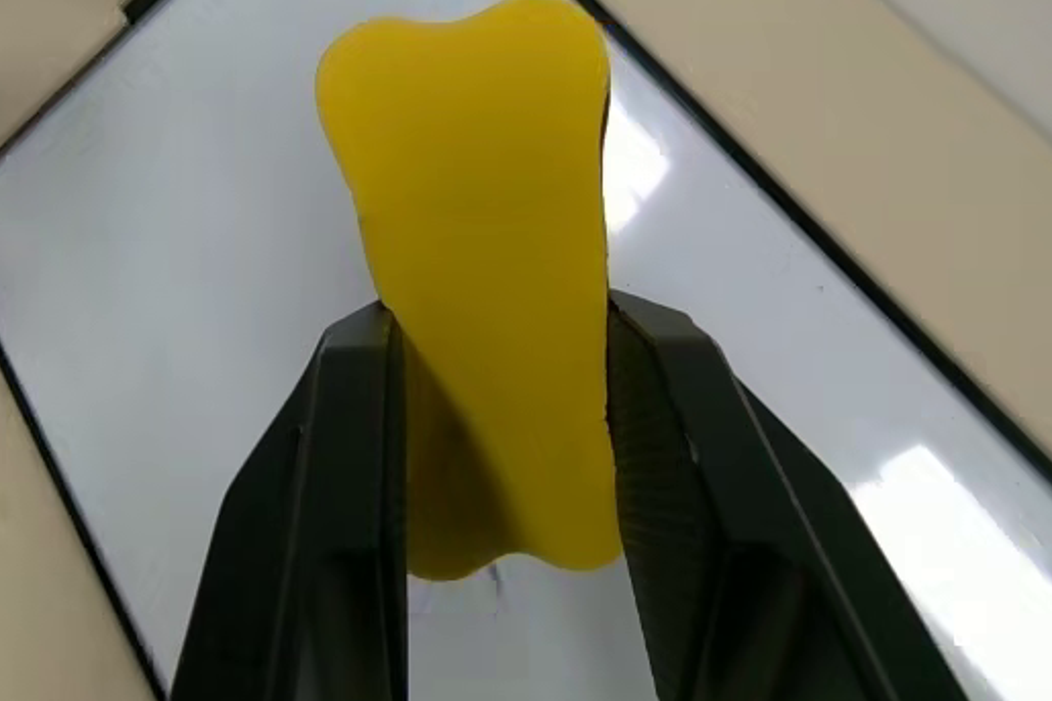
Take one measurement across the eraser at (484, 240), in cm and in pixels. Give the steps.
Physical size ≈ 6.2 cm
Edge pixels: (453, 20), (530, 554)
Size in the image = √((530 - 453)² + (554 - 20)²) = 540 px
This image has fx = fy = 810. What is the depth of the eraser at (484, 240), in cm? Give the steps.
Depth = focal length · physical size / size in the image = 810 · 6.2 / 540 = 9.3 cm
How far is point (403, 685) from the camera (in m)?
0.071
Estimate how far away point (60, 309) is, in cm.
24.1
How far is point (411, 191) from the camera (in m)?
0.090
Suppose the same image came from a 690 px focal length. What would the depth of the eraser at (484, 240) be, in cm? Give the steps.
Depth = focal length · physical size / size in the image = 690 · 6.2 / 540 = 7.9 cm
